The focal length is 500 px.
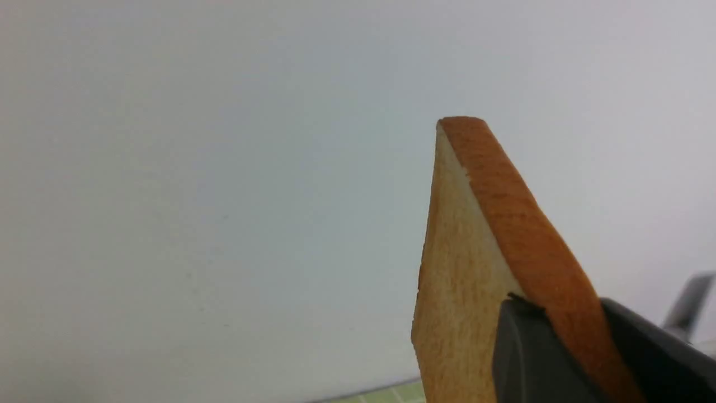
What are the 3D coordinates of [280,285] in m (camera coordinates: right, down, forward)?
(-0.086, 0.083, 0.538)

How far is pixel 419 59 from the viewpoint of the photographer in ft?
1.455

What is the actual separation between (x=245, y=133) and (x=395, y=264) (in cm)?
24.8

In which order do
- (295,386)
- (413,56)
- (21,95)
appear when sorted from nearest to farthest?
(21,95), (413,56), (295,386)

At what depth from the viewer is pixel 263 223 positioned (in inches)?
19.16

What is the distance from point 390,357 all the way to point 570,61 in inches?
16.47

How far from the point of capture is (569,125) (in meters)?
0.561

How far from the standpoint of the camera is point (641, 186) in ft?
2.187

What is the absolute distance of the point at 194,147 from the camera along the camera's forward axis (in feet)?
1.364

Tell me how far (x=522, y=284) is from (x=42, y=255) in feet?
1.386

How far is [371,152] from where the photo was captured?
483 millimetres

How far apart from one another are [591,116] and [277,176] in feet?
1.172

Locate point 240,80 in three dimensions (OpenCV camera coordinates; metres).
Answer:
(-0.095, -0.100, 0.397)

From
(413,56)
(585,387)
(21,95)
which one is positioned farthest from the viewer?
(413,56)

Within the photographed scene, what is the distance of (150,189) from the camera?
0.421 m

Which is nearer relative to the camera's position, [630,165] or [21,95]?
[21,95]

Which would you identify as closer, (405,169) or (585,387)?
(585,387)

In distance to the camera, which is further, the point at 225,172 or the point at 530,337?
the point at 225,172

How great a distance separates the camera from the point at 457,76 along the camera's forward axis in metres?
0.469

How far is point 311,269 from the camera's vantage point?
543 millimetres

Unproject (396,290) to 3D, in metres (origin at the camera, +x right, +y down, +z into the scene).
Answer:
(0.043, 0.099, 0.610)

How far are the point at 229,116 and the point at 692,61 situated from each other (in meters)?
0.516

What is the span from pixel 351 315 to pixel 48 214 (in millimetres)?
334
